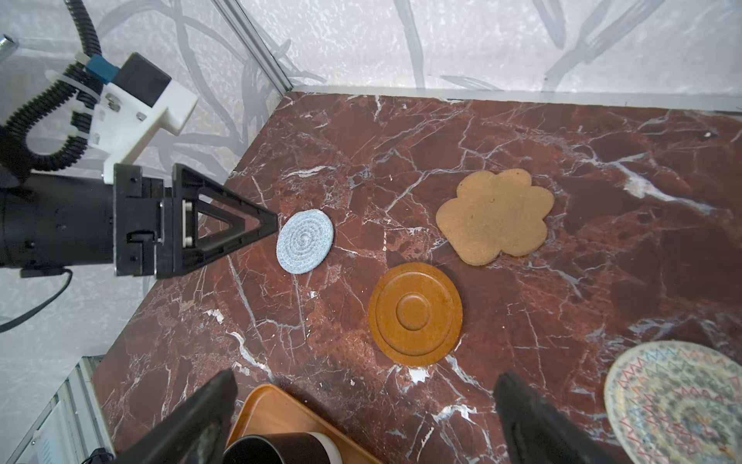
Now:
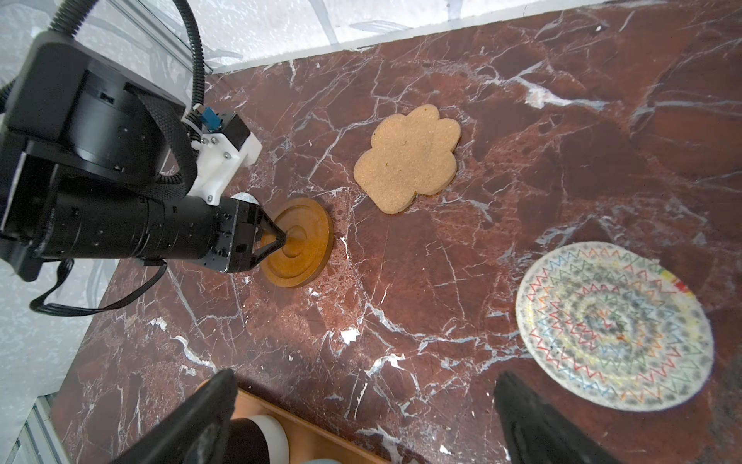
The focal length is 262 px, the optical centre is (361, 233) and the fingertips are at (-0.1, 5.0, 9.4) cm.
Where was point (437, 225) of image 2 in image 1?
[521, 287]
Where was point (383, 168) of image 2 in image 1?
[468, 219]
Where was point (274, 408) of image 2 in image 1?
[333, 429]
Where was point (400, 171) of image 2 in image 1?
[486, 226]
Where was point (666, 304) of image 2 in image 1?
out of view
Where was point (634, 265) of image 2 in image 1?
[740, 378]
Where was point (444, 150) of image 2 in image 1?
[535, 217]
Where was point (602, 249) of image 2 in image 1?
[705, 354]
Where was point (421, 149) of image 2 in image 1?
[510, 210]
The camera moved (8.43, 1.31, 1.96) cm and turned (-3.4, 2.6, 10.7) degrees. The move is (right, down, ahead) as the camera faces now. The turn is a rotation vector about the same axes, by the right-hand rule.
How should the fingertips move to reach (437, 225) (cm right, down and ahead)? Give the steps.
In image 1: (521, 287)
Lens distortion: small
Without the rotation = (521, 287) rotated by (3.4, -2.6, -10.7) degrees = (510, 241)
Disparity in x = 510 - 437 = 73 px
Pixels from centre = 510 - 361 = 149 px
Depth = (focal length · move right - pixels from centre · move ahead) / disparity = (262 · 8.43 - 149 · 1.96) / 73 = (2208.66 - 292.04) / 73 = 1916.62 / 73 = 26.3 cm
Right of the camera = (x - centre x) · depth / focal length = (437 - 361) · 26.3 / 262 = 7.6 cm
Down from the camera = (y - centre y) · depth / focal length = (225 - 233) · 26.3 / 262 = -0.8 cm
From the fingertips = (right, down, depth) - fingertips = (7.6, -0.8, 26.3) - (-0.1, 5.0, 9.4) = (7.7, -5.8, 16.9) cm
Between the fingers? no
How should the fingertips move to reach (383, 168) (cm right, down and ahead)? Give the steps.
In image 1: (468, 219)
Lens distortion: small
Without the rotation = (468, 219) rotated by (3.4, -2.6, -10.7) degrees = (449, 185)
Disparity in x = 449 - 383 = 66 px
Pixels from centre = 449 - 361 = 88 px
Depth = (focal length · move right - pixels from centre · move ahead) / disparity = (262 · 8.43 - 88 · 1.96) / 66 = (2208.66 - 172.48) / 66 = 2036.18 / 66 = 30.9 cm
Right of the camera ≈ 2.6 cm
Down from the camera ≈ -7.2 cm
From the fingertips = (right, down, depth) - fingertips = (2.6, -7.2, 30.9) - (-0.1, 5.0, 9.4) = (2.7, -12.2, 21.5) cm
Between the fingers? no
